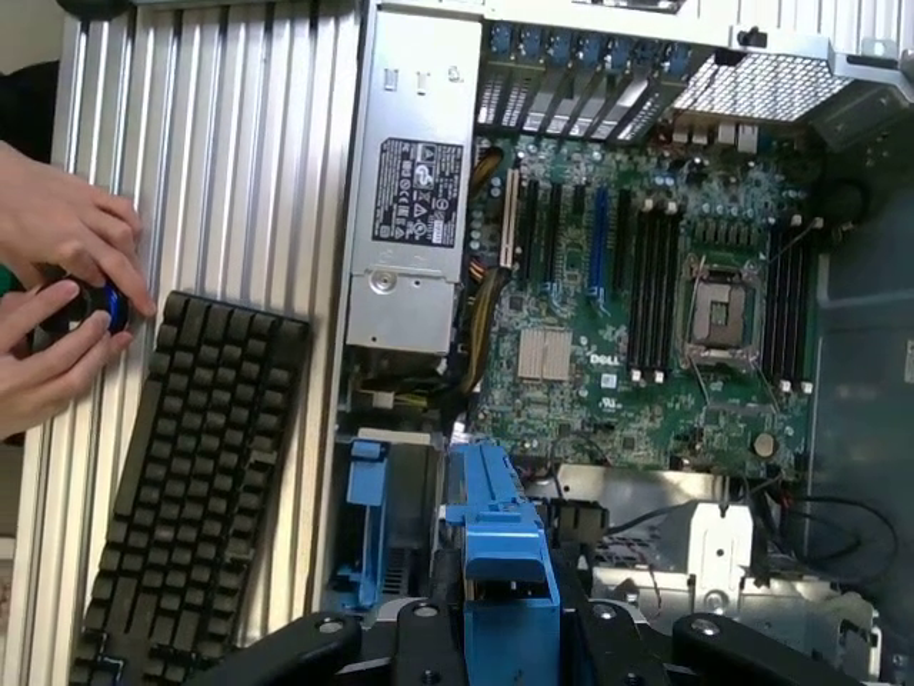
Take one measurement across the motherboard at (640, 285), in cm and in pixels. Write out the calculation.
Physical size ≈ 28.5 cm
Edge pixels: (637, 467), (643, 148)
Size in the image = √((643 − 637)² + (467 − 148)²) = 319 px
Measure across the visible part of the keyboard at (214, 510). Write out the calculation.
Physical size ≈ 12.3 cm
Edge pixels: (120, 485), (266, 524)
Size in the image = √((266 − 120)² + (524 − 485)²) = 151 px
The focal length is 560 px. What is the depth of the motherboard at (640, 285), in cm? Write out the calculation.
Depth = focal length × physical size ÷ size in the image = 560 × 28.5 ÷ 319 = 50.0 cm
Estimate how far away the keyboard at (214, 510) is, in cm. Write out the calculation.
Depth = focal length × physical size ÷ size in the image = 560 × 12.3 ÷ 151 = 45.6 cm
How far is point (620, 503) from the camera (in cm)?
50.4
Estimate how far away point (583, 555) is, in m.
0.412
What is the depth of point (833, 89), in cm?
39.6
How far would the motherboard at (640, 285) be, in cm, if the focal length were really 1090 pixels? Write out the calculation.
Depth = focal length × physical size ÷ size in the image = 1090 × 28.5 ÷ 319 = 97.4 cm
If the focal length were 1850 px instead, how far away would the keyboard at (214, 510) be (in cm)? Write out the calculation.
Depth = focal length × physical size ÷ size in the image = 1850 × 12.3 ÷ 151 = 150.7 cm
